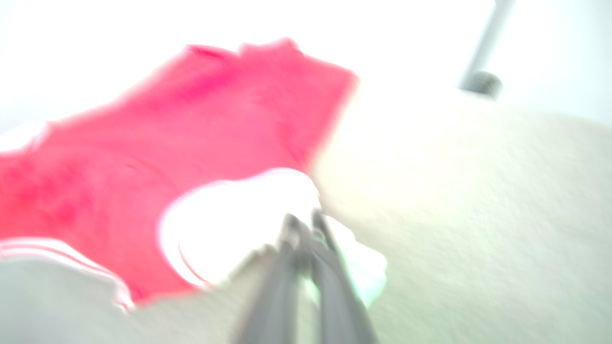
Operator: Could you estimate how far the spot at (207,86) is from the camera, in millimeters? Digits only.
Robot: 326
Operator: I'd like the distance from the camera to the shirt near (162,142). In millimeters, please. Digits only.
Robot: 271
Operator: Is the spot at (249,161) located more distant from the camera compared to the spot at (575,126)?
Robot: no
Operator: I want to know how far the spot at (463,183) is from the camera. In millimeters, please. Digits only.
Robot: 241
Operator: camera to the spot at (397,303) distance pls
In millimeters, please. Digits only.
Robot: 187
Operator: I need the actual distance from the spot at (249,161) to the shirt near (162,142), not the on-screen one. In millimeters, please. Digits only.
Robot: 113
